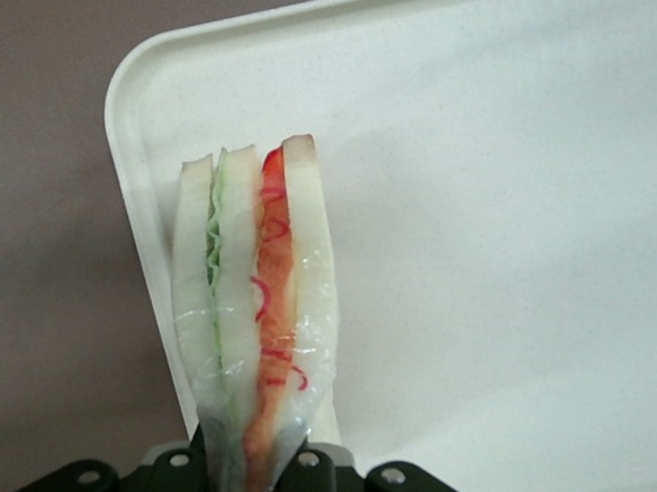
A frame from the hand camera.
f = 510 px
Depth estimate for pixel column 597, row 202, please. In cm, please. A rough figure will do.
I'd say 23 cm.
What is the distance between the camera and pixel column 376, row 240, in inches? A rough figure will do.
Roughly 9 in from the viewpoint.
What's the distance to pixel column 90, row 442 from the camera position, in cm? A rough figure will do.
Looks like 24 cm.
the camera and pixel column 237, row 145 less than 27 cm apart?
Yes.
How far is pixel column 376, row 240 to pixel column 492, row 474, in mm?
131 mm or so.
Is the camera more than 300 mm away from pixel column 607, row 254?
No.
